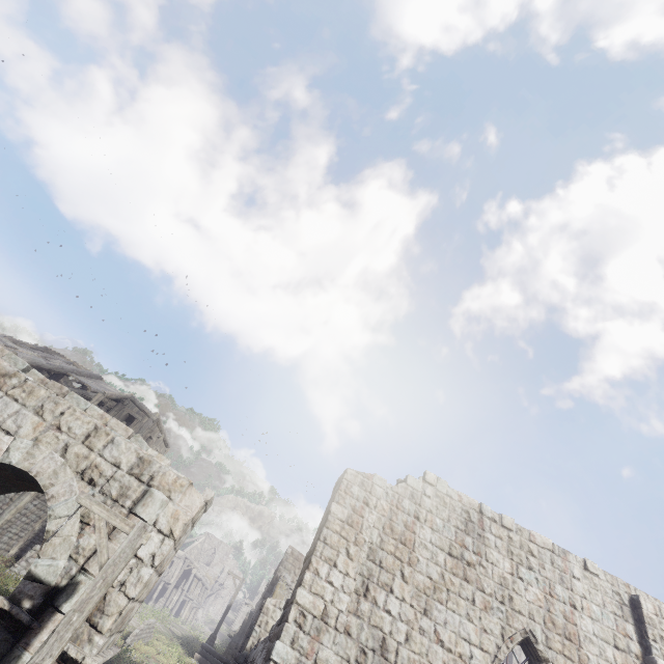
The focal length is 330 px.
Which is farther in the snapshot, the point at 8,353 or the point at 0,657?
the point at 8,353

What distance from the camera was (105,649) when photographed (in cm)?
747

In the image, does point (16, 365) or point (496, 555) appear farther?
point (496, 555)

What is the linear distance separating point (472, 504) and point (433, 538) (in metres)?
1.97

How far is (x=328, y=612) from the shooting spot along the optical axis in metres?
8.03

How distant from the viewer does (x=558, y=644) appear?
29.5ft

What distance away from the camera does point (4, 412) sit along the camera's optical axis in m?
8.46

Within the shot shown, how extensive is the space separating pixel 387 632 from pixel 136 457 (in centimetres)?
782

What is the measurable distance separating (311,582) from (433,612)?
3.45 m

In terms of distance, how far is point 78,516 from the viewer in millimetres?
7605

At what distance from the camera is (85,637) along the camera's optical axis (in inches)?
260

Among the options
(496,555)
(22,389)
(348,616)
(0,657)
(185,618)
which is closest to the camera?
(0,657)

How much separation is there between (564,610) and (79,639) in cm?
1226

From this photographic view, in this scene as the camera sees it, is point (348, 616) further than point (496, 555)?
No

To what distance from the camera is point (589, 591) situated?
10.1 m

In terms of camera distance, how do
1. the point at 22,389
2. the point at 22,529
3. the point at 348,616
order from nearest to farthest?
the point at 348,616, the point at 22,389, the point at 22,529

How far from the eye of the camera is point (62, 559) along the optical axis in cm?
710

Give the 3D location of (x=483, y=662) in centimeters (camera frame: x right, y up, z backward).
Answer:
(386, -840, -844)

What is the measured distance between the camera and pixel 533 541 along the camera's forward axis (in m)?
10.6

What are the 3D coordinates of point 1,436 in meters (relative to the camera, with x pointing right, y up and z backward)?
(-8.01, -2.53, -8.05)

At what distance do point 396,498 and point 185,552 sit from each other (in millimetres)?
44440

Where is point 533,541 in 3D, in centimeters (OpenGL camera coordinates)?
(647, -671, -1065)

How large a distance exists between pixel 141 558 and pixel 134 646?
40.1 feet
